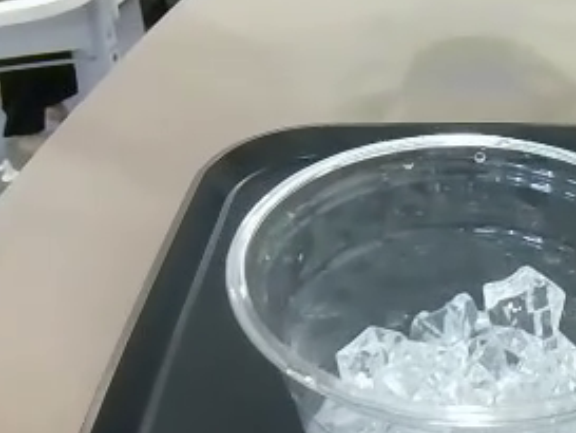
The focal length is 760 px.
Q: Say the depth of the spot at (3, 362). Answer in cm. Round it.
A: 29
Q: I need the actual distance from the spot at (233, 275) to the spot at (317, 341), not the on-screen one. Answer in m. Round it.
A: 0.03
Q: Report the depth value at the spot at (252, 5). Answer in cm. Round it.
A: 63
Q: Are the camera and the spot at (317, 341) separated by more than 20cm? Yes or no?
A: No.
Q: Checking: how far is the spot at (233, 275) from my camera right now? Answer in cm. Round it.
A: 14
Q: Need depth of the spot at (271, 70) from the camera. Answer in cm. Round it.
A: 49
